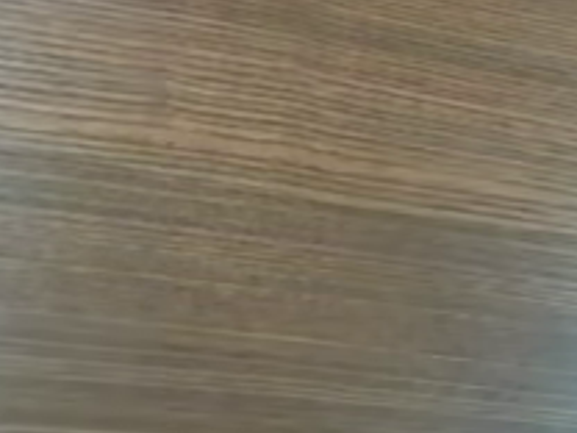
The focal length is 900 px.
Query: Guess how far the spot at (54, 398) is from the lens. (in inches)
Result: Roughly 10.8 in
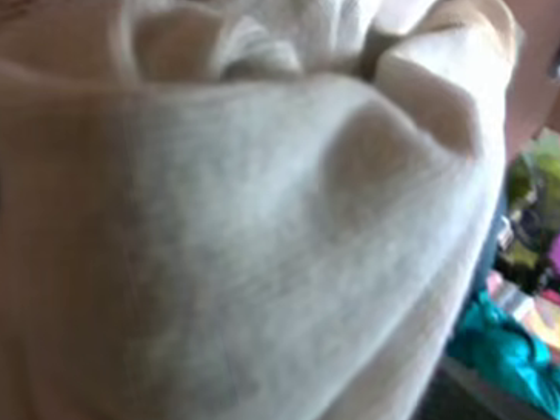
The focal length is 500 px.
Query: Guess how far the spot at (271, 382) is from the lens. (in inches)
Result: Roughly 2.3 in
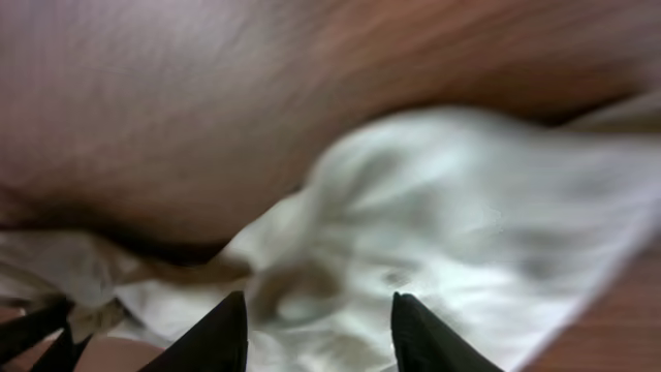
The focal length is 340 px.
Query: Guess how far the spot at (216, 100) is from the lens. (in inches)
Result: Roughly 4.3 in
